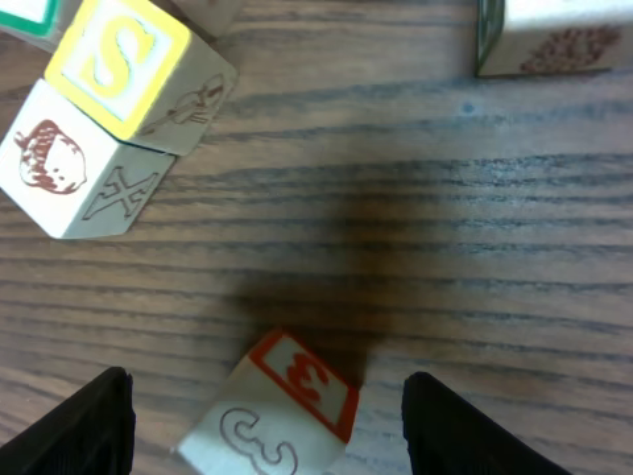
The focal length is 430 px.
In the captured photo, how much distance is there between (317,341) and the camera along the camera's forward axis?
12.3 cm

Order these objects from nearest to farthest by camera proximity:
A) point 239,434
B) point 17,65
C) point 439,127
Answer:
point 239,434
point 439,127
point 17,65

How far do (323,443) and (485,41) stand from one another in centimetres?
9.8

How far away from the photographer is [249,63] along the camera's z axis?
122mm

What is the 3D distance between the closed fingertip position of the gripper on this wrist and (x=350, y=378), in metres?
0.033

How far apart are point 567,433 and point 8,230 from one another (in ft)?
0.595

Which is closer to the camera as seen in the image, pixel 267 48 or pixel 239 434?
pixel 239 434

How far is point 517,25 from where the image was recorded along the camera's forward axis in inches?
3.27

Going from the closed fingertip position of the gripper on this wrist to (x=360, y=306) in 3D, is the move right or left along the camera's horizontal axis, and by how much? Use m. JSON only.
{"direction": "right", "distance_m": 0.021}

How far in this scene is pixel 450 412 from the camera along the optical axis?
0.075m

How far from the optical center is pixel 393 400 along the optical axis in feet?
0.394

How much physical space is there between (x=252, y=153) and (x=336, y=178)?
2.6cm

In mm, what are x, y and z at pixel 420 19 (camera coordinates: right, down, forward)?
(27, -57, 114)

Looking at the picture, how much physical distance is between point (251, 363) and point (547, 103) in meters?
0.096

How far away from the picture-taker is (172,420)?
0.133m

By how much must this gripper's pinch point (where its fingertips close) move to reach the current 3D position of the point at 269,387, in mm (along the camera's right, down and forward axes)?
(-2, 0, 4)

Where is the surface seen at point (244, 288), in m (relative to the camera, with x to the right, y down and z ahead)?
(-0.022, 0.015, 0.126)

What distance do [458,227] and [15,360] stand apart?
0.154 meters

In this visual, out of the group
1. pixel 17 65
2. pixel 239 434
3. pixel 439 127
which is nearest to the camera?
pixel 239 434

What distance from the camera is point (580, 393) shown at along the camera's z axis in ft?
0.367

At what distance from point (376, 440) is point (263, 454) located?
0.041 m

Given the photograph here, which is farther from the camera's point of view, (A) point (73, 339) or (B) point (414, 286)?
(A) point (73, 339)

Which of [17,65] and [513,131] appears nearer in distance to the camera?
[513,131]

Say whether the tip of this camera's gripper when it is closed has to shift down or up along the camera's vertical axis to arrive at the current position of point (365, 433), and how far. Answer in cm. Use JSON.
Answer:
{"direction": "down", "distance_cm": 2.1}

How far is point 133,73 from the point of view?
9.7 cm

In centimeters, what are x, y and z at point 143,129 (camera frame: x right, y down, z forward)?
(-4.2, -2.6, 9.9)

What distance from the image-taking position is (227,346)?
12.8 cm
